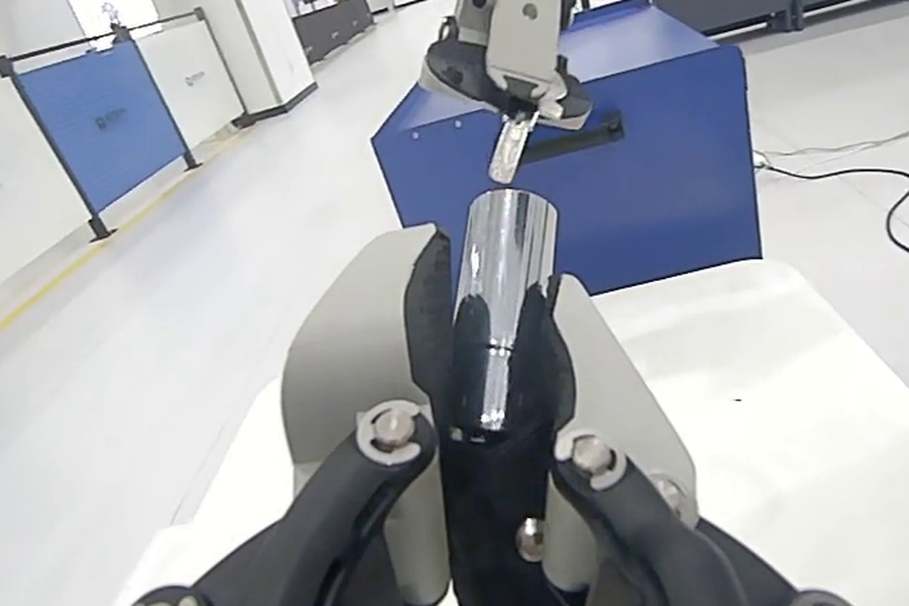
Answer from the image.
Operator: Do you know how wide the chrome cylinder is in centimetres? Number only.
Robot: 1.6
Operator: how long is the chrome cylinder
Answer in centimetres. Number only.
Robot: 4.9
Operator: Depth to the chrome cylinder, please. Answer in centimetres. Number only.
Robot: 13.0
